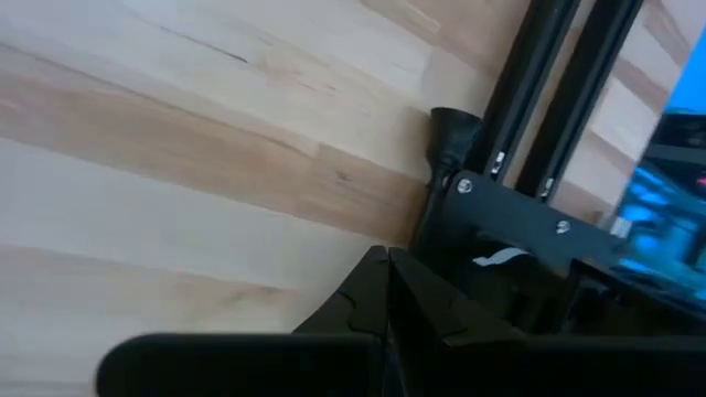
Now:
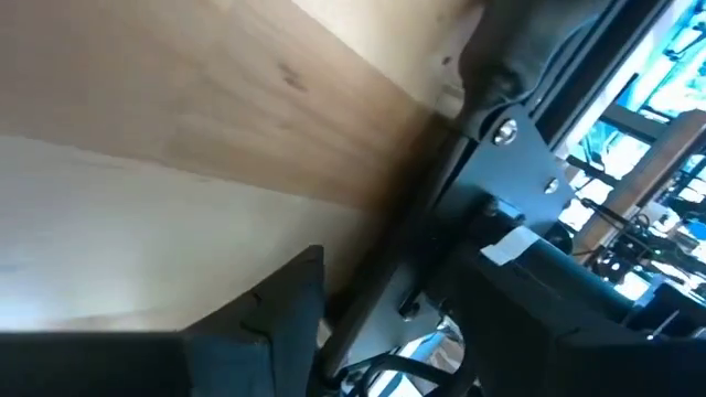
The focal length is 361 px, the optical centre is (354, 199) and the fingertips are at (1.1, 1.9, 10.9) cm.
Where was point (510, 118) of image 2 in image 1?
[463, 177]
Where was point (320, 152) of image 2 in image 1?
[361, 207]
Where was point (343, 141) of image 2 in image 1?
[375, 202]
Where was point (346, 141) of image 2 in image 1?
[377, 202]
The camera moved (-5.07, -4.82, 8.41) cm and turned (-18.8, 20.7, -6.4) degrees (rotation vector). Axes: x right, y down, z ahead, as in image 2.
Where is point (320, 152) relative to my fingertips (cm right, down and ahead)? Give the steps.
Same point in image 1: (361, 207)
Lens distortion: small
Without the rotation = (361, 207) rotated by (18.8, -20.7, 6.4) degrees = (228, 73)
Parallax in x = 228 − 320 = -92 px
Pixels from centre = 228 − 354 = -126 px
Depth = (focal length × move right − pixels from centre × move ahead) / parallax = (361 × (-5.07) − (-126) × 8.41) / (-92) = (-1830.27 − (-1059.66)) / (-92) = -770.61 / (-92) = 8.4 cm
Right of the camera = (x − centre x) × depth / focal length = (320 − 354) × 8.4 / 361 = -0.8 cm
Down from the camera = (y − centre y) × depth / focal length = (152 − 199) × 8.4 / 361 = -1.1 cm
From the fingertips = (right, down, depth) − fingertips = (-0.8, -1.1, 8.4) − (1.1, 1.9, 10.9) = (-1.9, -3.0, -2.5) cm
Would the fingertips close on that exact spot? no
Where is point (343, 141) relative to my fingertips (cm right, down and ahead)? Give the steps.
Same point in image 1: (375, 202)
Lens distortion: small
Without the rotation = (375, 202) rotated by (18.8, -20.7, 6.4) degrees = (244, 70)
Parallax in x = 244 − 343 = -99 px
Pixels from centre = 244 − 354 = -110 px
Depth = (focal length × move right − pixels from centre × move ahead) / parallax = (361 × (-5.07) − (-110) × 8.41) / (-99) = (-1830.27 − (-925.1)) / (-99) = -905.17 / (-99) = 9.1 cm
Right of the camera = (x − centre x) × depth / focal length = (343 − 354) × 9.1 / 361 = -0.3 cm
Down from the camera = (y − centre y) × depth / focal length = (141 − 199) × 9.1 / 361 = -1.5 cm
From the fingertips = (right, down, depth) − fingertips = (-0.3, -1.5, 9.1) − (1.1, 1.9, 10.9) = (-1.4, -3.4, -1.8) cm
Would the fingertips close on that exact spot? no
